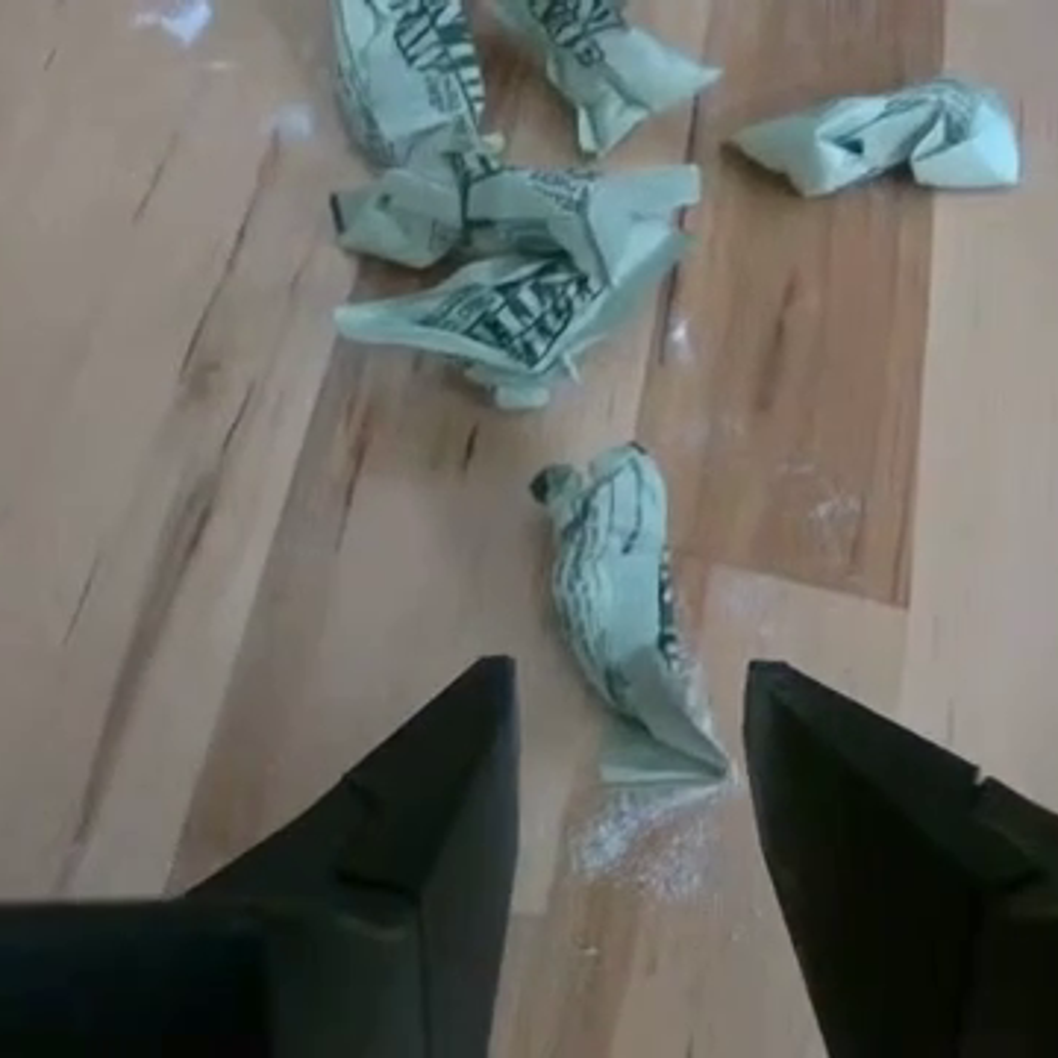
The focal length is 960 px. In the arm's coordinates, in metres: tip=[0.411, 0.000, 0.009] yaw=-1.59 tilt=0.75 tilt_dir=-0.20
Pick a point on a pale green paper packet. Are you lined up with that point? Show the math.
Pale green paper packet: pixel (938, 127)
Where the gripper would land if lowered straight down: (617, 717)
Gap right in the image ≈ 0.055 m
Gap up in the image ≈ 0.096 m
Image right, in the arm's axes = (cos(yaw), sin(yaw)) = (cos(-1.59), sin(-1.59)) = (-0.019, -1.000)
Image up, in the arm's axes = (-sin(yaw), cos(yaw)) = (1.000, -0.019)
Move = gap right × image right + gap up × image up = 0.055 × (-0.019, -1.000) + 0.096 × (1.000, -0.019) = (0.095, -0.057) m
New position = tip + move = (0.411, 0.000) + (0.095, -0.057) = (0.506, -0.057) m
Length of the move = √(0.095² + (-0.057)²) = 0.111 m
Lined up (within 0.02 m)? 0.111 ≥ 0.02, so no
